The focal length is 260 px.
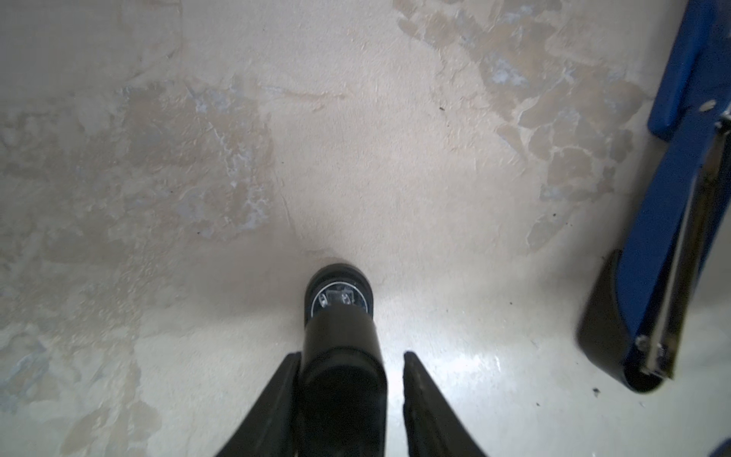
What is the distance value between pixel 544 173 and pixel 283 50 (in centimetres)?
16.4

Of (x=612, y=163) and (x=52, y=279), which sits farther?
(x=612, y=163)

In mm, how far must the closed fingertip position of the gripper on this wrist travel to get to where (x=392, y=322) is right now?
55

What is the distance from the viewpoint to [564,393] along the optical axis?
0.500ft

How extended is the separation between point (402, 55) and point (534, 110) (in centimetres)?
8.4

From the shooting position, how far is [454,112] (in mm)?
147

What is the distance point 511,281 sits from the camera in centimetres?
14.9

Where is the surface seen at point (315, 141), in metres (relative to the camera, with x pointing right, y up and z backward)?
(-0.019, 0.040, -0.140)

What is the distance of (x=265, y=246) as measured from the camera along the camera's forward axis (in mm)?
137

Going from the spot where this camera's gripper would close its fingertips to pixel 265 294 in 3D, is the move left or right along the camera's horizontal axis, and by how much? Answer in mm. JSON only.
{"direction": "left", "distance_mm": 45}

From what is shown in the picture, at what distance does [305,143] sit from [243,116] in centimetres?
3.5

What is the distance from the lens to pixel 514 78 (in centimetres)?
15.0

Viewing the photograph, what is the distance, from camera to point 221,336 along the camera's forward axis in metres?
0.135

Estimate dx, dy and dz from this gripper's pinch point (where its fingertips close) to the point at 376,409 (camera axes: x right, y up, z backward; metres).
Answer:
(0.008, -0.001, 0.019)

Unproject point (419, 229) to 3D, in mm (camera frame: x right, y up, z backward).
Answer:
(39, -5, -145)

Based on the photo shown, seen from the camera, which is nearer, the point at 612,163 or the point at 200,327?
the point at 200,327

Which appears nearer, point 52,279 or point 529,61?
point 52,279

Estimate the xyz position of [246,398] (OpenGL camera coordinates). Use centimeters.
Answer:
(-5.6, -8.9, -13.7)

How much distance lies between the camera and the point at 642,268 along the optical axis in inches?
5.35

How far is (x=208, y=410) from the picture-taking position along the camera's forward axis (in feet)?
0.442

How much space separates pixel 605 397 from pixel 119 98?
1.042 feet

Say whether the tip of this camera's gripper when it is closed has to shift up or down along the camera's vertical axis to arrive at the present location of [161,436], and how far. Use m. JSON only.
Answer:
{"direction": "down", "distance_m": 0.055}

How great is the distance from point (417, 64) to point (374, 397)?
152 mm

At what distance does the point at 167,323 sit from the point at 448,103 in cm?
18.9

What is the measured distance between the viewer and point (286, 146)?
13.8 centimetres
